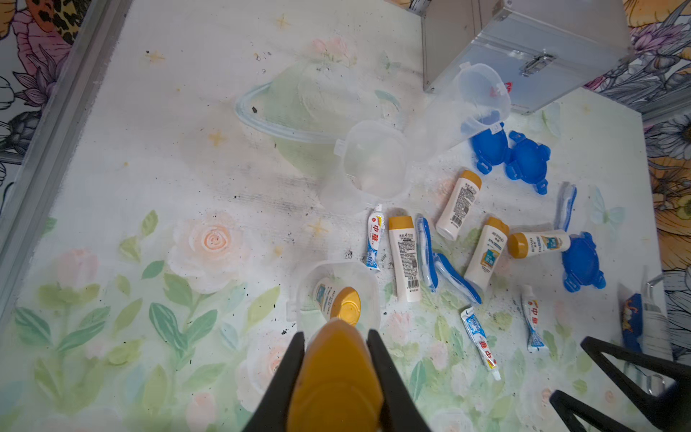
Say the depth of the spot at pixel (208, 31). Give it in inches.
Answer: ~14.3 in.
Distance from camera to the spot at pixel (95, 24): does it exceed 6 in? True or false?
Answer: True.
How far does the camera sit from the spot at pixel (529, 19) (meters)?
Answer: ~0.310 m.
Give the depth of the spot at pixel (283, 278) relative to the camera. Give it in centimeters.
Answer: ~33.1 cm.
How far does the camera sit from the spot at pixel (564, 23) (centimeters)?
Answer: ~32.4 cm.
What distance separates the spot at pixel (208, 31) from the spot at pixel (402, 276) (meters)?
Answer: ~0.445 m.
